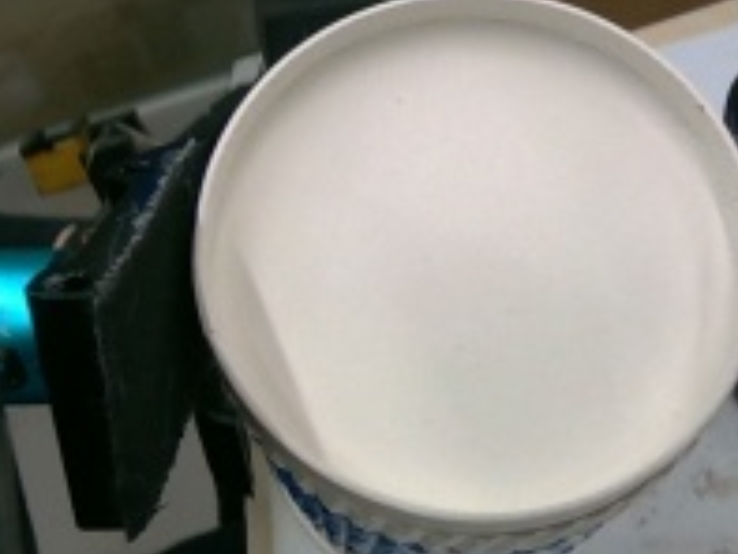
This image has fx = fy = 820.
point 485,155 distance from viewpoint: 3.7 inches
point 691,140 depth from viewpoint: 3.8 inches
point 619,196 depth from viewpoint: 3.7 inches
